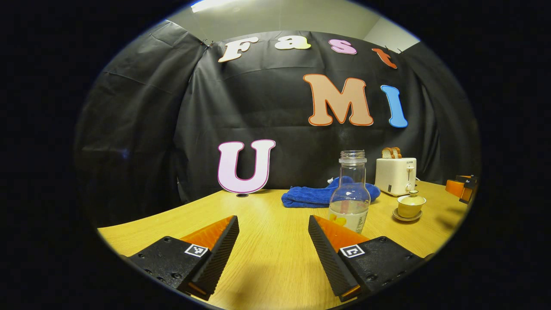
Depth estimate for pixel x=236, y=231, please. In mm, please. Digits only. Answer: 122
How far is pixel x=283, y=210 to pixel x=265, y=56? In mm, please. Digits only. Answer: 905
At what distance from the camera does pixel x=183, y=87 appear? In mm, please. Digits only. Answer: 614
